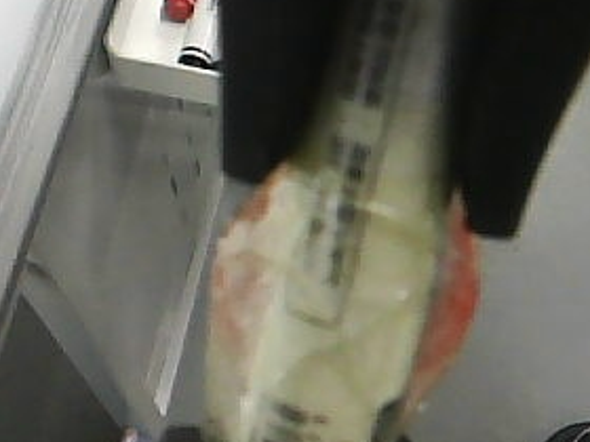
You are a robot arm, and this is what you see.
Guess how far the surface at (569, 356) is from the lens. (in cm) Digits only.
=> 113.6
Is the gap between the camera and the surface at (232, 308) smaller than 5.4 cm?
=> nope
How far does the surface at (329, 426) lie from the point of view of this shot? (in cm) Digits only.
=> 9.4
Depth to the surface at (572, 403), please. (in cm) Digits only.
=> 111.4
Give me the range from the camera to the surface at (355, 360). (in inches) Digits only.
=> 3.6
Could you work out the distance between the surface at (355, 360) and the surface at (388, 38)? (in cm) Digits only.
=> 2.8
